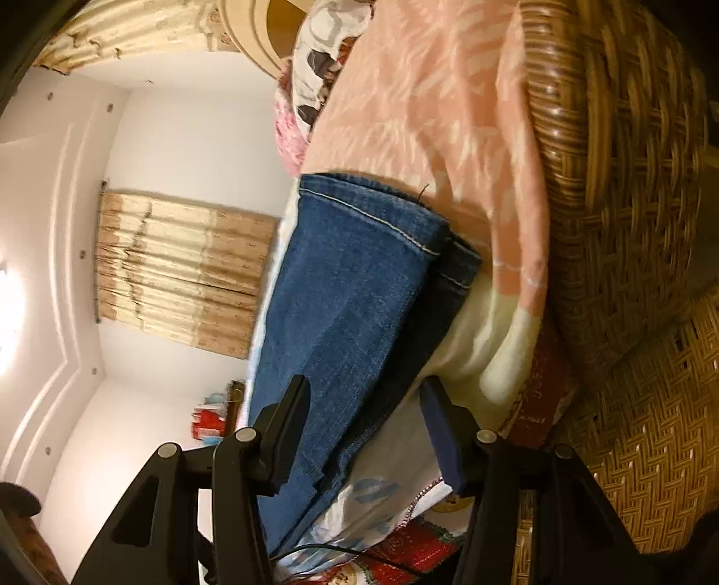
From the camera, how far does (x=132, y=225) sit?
75.75 inches

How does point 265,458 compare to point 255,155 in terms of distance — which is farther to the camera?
point 255,155

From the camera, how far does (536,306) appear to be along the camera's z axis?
0.078 m

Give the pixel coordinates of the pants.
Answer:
[351,288]

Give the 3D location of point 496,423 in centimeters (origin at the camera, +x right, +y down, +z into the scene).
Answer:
(5.5, 4.6, 9.4)

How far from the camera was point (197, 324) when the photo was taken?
2.519 m

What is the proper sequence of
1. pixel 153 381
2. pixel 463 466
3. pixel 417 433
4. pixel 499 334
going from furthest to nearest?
pixel 153 381
pixel 417 433
pixel 499 334
pixel 463 466

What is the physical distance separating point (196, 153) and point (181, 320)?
1.684m

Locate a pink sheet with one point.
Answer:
(427,104)

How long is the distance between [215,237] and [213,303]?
662 mm

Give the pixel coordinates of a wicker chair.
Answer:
(629,225)

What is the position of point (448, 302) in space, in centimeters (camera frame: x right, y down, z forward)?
(3.4, -0.3, 10.3)

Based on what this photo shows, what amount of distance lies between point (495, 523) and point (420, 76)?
7.61 inches

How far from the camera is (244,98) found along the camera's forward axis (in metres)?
1.753

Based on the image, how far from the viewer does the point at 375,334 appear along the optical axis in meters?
0.124

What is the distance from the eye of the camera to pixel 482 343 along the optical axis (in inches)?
3.66

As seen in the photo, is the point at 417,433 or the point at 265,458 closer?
the point at 265,458

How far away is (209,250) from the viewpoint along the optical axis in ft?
7.427

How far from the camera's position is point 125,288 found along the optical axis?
84.24 inches

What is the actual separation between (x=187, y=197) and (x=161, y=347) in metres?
1.720
